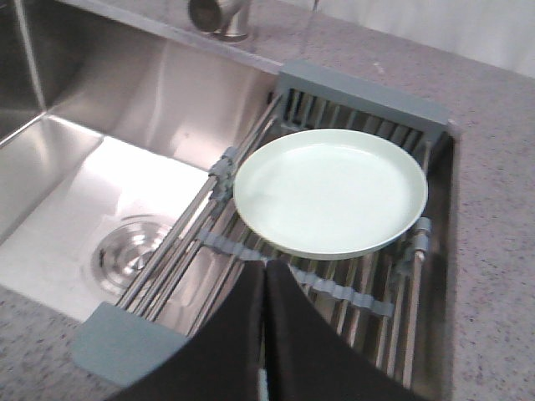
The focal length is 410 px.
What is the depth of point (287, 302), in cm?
9.1
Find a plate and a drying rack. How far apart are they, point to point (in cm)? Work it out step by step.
Plate: at (330, 190), depth ≈ 40.4 cm
Drying rack: at (359, 296), depth ≈ 36.1 cm
Offset across the image ≈ 9.4 cm
Depth offset = 40.4 - 36.1 = 4.3 cm
Straight-line distance = √(offset across the image² + depth offset²) = √(9.4² + 4.3²) = 10.3 cm
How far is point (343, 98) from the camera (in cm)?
45.8
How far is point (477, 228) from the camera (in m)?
0.347
